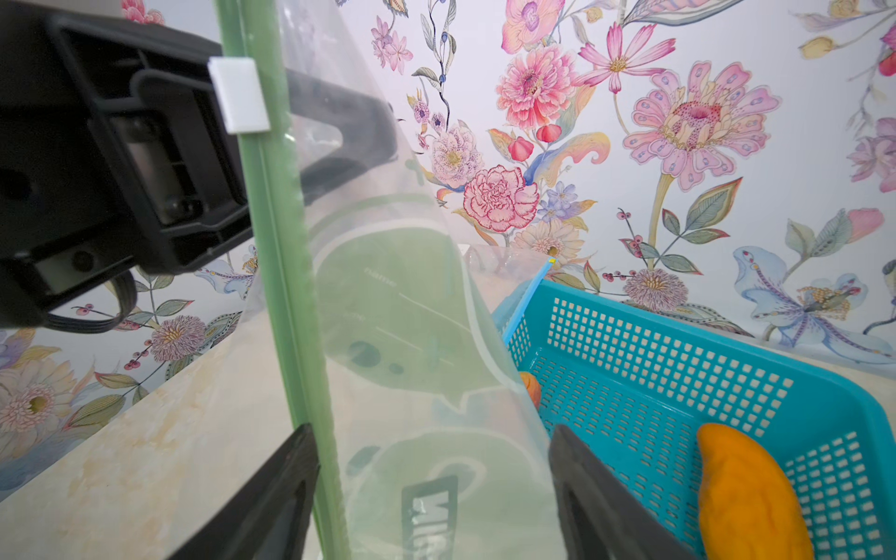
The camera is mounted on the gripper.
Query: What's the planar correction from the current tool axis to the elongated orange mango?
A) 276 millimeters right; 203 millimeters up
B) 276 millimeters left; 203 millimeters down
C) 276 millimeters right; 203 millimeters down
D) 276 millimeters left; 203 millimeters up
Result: C
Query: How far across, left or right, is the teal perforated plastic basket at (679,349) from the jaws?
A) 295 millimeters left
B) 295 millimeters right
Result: B
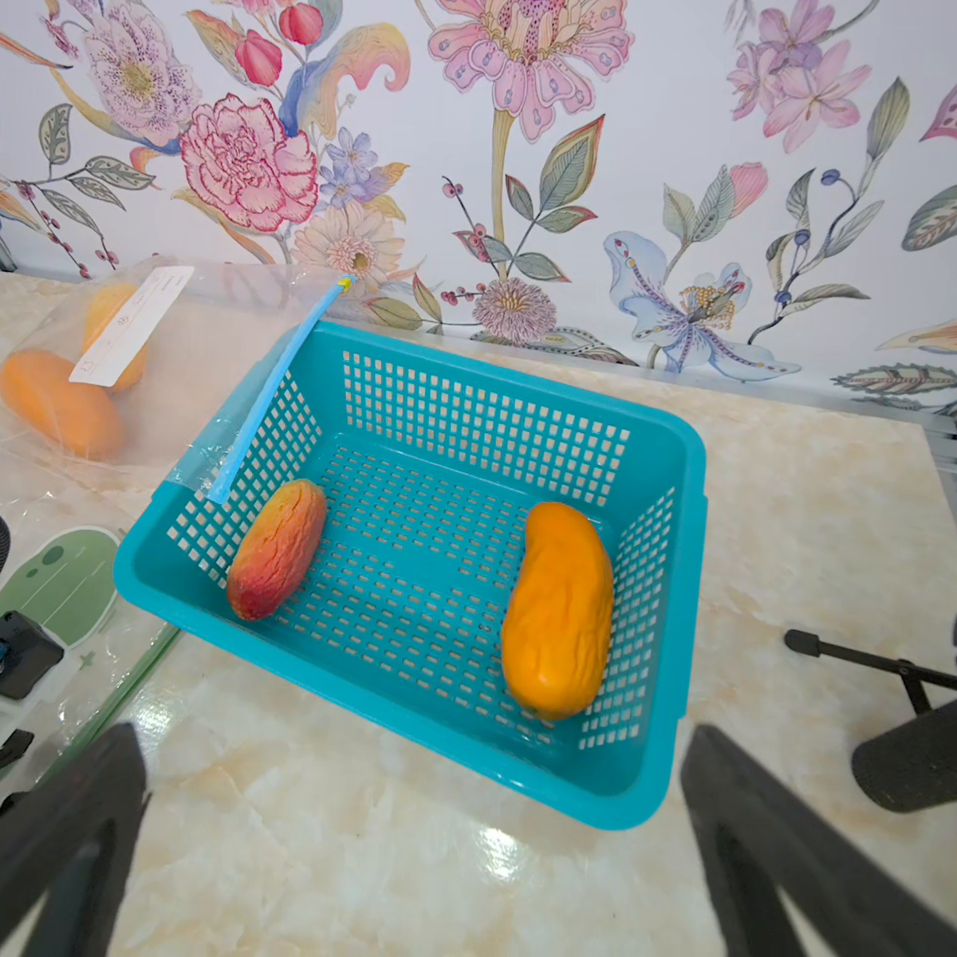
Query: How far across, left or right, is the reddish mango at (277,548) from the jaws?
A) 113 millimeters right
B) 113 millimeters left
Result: B
